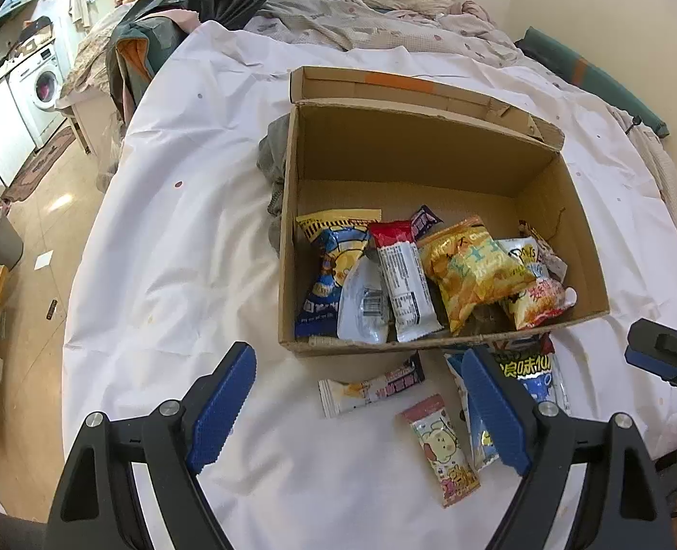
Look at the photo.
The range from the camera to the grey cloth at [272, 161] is thirty-three centimetres.
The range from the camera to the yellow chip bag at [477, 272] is twenty-one centimetres.
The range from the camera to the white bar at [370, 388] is twenty-two centimetres.
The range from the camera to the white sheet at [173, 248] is twenty-eight centimetres.
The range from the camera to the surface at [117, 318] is twenty-four centimetres.
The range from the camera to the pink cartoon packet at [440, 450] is nineteen centimetres.
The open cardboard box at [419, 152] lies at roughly twenty-six centimetres from the camera.
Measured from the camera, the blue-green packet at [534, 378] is nineteen centimetres away.
